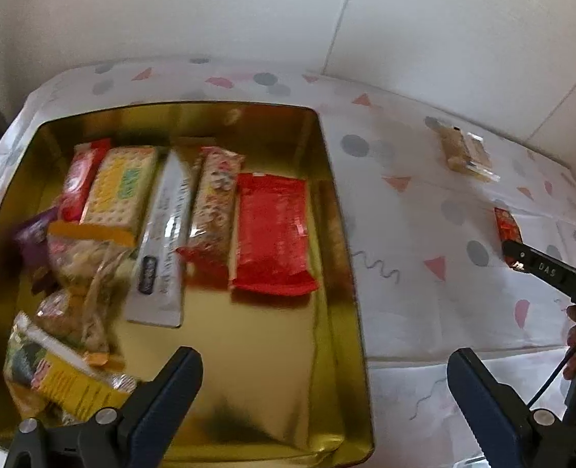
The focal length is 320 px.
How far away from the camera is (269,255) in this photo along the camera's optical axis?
22.8 centimetres

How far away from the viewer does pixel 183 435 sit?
0.170 m

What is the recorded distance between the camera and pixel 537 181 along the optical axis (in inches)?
14.55

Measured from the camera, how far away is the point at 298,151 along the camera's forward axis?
29.9 centimetres

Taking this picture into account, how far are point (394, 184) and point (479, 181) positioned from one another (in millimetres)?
133

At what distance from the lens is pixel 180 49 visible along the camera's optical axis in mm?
355

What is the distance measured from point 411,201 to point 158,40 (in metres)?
0.380

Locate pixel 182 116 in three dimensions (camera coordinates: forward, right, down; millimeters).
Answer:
(258, -96, -106)

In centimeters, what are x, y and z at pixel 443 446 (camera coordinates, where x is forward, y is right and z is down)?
(18.2, 11.8, 16.7)

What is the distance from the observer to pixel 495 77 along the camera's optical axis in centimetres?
34.4

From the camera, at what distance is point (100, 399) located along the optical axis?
15.0 centimetres

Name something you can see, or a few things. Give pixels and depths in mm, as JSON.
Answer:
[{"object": "gold tin", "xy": [342, 260], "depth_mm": 204}, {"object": "tablecloth", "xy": [408, 313], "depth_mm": 237}]

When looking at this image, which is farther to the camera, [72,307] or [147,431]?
[72,307]

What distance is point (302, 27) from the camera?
1.085ft

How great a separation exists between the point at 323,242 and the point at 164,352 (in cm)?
14.4

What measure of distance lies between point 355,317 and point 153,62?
0.405 m

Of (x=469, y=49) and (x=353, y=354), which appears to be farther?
(x=469, y=49)

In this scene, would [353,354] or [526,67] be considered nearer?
[353,354]
